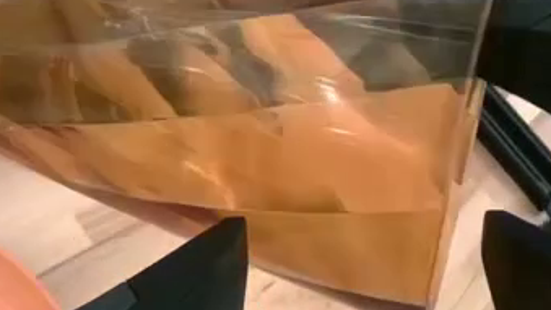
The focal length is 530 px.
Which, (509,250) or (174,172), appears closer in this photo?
(509,250)

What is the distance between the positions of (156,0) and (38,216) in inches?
9.50

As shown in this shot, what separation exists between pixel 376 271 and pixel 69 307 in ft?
0.824

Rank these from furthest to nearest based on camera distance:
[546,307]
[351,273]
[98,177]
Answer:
[98,177] → [351,273] → [546,307]

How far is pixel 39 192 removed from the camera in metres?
0.344

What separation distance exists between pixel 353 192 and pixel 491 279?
0.035 m

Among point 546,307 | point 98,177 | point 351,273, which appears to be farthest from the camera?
point 98,177

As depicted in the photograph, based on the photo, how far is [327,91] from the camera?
0.401ft

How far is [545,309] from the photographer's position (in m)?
0.079

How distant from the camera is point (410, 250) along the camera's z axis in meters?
0.116

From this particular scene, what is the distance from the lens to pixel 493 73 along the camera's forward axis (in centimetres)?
14.0

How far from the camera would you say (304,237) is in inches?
4.82

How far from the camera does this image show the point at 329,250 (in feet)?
0.397

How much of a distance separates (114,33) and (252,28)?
38mm

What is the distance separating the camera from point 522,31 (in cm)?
13.0

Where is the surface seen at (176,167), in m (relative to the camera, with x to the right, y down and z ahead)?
(-0.024, 0.003, 0.132)

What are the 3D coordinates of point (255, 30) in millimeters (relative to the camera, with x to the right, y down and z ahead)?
(-5, -31, 130)

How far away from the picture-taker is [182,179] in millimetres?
131

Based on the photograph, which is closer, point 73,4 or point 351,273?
point 351,273

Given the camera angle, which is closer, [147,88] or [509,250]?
[509,250]

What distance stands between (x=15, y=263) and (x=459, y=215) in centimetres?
38.6

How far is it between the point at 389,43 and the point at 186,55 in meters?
0.050

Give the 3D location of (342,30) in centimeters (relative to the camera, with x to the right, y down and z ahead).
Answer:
(1.6, -3.0, 12.4)
